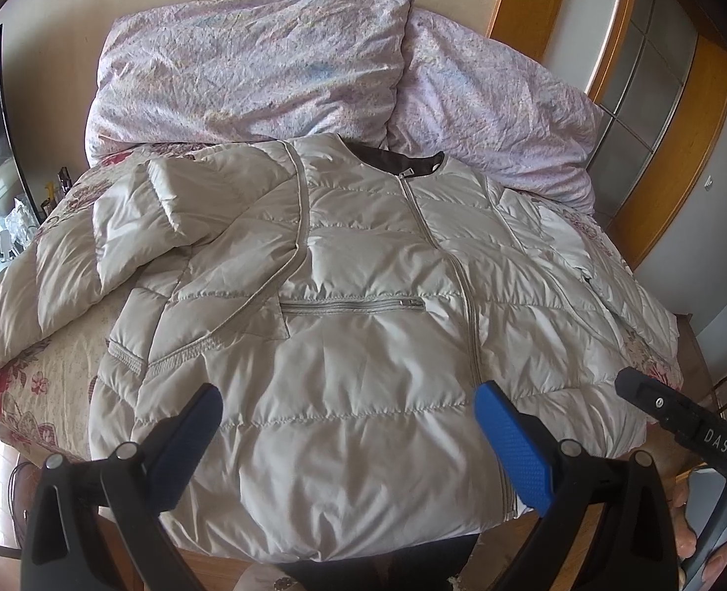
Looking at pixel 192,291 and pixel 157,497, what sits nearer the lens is pixel 157,497.
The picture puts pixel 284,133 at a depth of 45.9 centimeters.
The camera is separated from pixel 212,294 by 22.2 centimeters.
